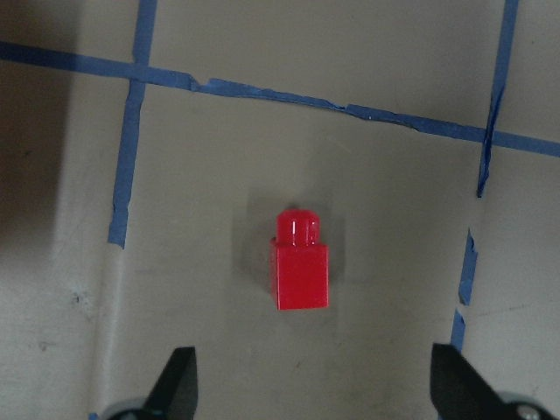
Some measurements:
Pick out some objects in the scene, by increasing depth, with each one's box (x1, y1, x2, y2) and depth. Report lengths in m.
red plastic block: [270, 209, 328, 310], 0.235 m
blue tape strip: [108, 0, 157, 248], 0.241 m
blue tape strip: [0, 42, 560, 158], 0.246 m
blue tape strip: [477, 0, 518, 198], 0.280 m
blue tape strip: [458, 229, 478, 305], 0.288 m
blue tape strip: [451, 310, 466, 352], 0.291 m

